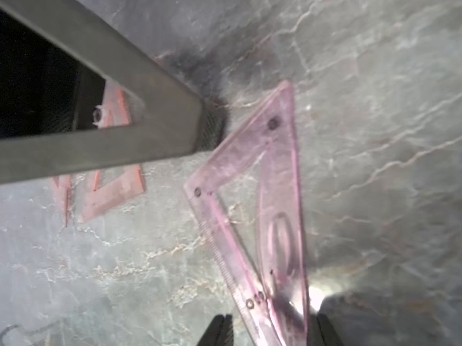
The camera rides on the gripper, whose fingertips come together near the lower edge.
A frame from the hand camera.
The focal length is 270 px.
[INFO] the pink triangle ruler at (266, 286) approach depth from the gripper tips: 17 mm.
